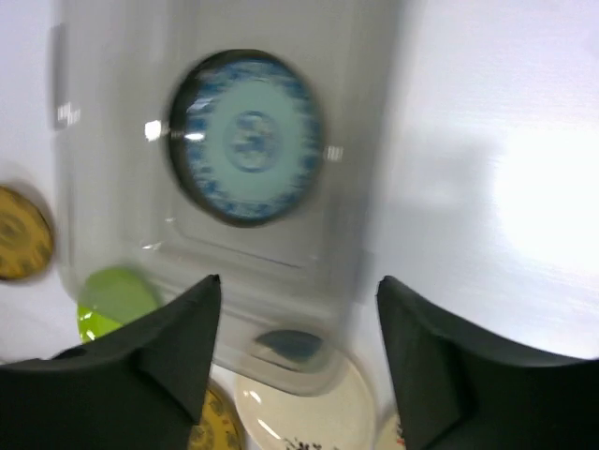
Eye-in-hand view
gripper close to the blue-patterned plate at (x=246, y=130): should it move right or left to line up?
left
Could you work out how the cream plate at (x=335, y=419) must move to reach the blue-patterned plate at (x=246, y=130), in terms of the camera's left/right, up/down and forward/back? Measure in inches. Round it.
3 to the left; 11 up; 1 back
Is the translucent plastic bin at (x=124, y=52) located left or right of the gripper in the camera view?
left
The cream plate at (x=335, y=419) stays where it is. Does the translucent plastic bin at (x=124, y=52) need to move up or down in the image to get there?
down
